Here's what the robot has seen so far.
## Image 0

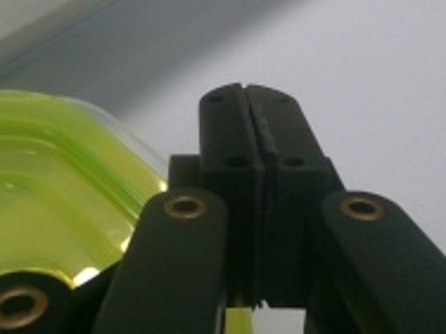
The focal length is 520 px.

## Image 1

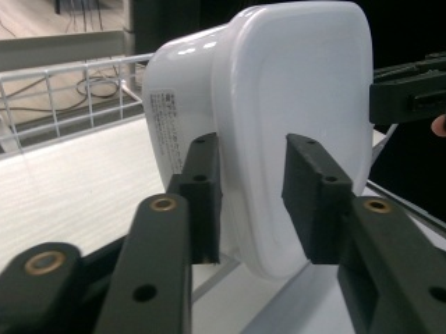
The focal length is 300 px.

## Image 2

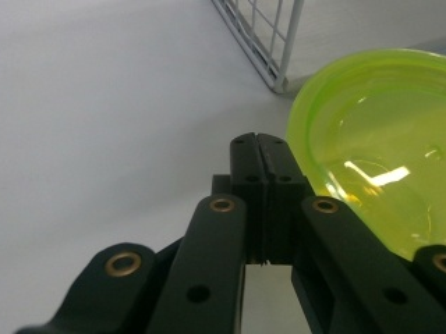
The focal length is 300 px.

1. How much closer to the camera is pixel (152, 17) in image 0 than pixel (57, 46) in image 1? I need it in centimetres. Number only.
124
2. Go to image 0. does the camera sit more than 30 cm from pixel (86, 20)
no
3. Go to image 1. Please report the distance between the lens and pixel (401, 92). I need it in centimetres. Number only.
17
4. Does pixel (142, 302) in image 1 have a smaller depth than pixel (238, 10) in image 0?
yes
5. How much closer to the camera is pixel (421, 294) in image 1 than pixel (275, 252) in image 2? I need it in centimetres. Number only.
4
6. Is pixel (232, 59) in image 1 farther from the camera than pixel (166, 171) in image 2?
no
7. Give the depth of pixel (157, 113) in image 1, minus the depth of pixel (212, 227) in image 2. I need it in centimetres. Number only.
10
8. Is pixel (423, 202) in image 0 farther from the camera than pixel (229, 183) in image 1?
yes
